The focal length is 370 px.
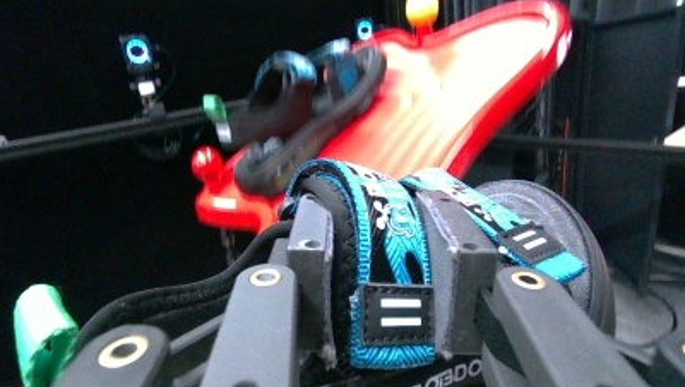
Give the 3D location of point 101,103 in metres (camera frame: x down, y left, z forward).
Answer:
(-0.272, 0.728, 1.106)

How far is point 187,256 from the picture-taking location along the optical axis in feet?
4.315

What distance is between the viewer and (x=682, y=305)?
146.4 centimetres

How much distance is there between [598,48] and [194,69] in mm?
1659

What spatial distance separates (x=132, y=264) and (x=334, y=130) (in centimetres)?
116.1

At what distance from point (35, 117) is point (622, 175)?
1989 mm

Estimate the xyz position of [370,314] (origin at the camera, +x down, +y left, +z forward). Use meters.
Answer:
(0.026, -0.006, 0.081)

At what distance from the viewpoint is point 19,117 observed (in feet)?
3.326

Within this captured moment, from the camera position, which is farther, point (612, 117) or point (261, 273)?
point (612, 117)

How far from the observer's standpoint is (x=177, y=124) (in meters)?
1.142

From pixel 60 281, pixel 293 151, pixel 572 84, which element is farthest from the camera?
pixel 572 84

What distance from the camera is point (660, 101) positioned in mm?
1350

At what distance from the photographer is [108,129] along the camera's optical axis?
1048 mm

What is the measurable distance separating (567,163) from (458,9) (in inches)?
42.62

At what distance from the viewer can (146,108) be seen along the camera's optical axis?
1122 mm

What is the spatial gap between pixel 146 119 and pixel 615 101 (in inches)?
70.51

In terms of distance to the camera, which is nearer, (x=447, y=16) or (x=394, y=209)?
(x=394, y=209)

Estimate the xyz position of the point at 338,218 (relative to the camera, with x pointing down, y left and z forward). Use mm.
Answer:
(6, 1, 92)

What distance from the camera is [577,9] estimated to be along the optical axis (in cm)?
174.2

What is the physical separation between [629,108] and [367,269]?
1.840 metres

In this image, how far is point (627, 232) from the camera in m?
1.447

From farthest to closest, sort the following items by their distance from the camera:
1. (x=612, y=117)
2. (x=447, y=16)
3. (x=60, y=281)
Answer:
(x=447, y=16) > (x=612, y=117) > (x=60, y=281)

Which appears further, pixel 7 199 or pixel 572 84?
pixel 572 84
